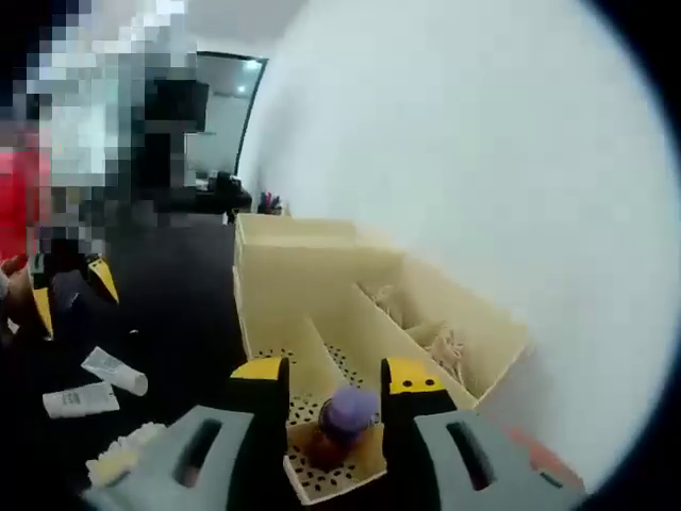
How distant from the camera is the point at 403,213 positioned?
37.9 cm

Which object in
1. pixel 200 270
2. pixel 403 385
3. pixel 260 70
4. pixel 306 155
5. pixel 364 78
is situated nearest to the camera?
pixel 403 385

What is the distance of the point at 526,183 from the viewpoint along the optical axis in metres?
0.198

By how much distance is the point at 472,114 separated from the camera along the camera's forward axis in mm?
247

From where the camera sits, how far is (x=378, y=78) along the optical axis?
416mm

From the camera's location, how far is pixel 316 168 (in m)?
0.659

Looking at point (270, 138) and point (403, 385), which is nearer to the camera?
point (403, 385)

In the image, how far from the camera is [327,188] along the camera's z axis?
23.72 inches

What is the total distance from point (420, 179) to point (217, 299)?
0.386 m

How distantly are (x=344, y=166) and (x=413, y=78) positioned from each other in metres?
0.280

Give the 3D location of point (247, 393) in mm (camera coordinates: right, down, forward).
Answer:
(-33, 51, 67)

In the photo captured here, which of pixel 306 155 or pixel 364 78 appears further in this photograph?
pixel 306 155

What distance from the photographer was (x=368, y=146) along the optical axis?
457 millimetres

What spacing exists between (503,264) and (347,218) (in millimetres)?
361

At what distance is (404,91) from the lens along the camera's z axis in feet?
1.166

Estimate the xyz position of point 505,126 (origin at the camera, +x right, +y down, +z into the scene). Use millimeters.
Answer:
(231, -177, 207)

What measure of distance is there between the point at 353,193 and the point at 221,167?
7.437 feet
